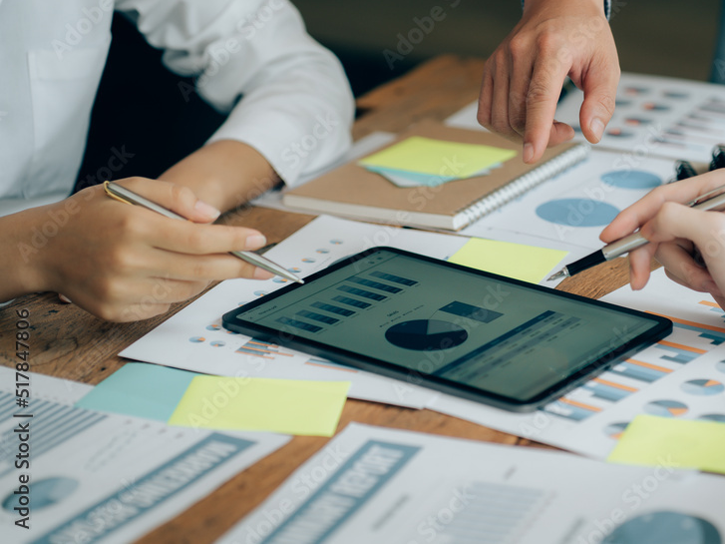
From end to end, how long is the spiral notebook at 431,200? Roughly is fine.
about 20 centimeters
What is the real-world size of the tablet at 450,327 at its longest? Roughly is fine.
about 23 centimeters
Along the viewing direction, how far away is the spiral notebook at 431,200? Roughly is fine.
about 88 centimeters
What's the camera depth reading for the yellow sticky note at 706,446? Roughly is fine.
about 61 centimeters
